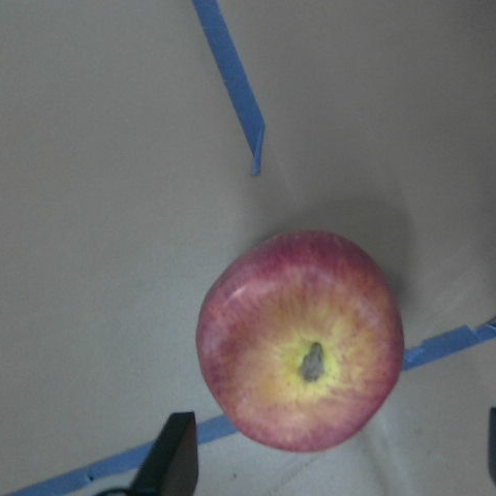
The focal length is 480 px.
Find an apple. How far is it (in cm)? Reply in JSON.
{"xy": [300, 345], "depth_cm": 14.7}
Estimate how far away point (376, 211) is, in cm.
20.6
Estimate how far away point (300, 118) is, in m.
0.205
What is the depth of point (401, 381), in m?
0.213
